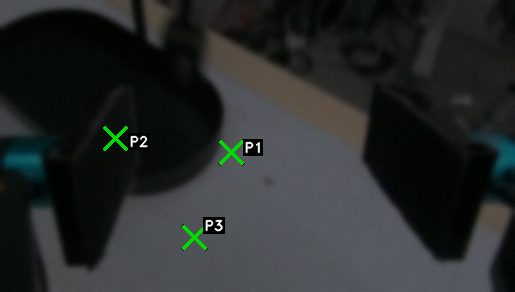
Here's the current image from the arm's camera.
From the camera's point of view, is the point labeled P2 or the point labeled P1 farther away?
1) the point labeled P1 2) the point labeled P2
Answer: 1)
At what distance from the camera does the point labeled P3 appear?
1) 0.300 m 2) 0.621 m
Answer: 1)
